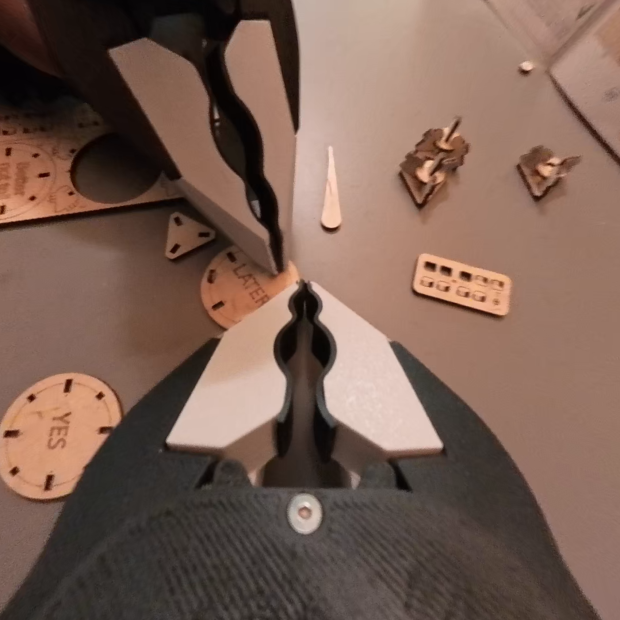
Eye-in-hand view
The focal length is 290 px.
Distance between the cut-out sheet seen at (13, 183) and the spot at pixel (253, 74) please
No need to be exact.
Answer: 16 cm
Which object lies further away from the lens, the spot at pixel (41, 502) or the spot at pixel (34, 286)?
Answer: the spot at pixel (34, 286)
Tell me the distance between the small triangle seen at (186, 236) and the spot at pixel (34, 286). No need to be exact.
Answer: 8 cm
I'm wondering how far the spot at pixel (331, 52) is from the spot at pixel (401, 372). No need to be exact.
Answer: 25 cm
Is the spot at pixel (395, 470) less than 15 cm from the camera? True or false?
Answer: true
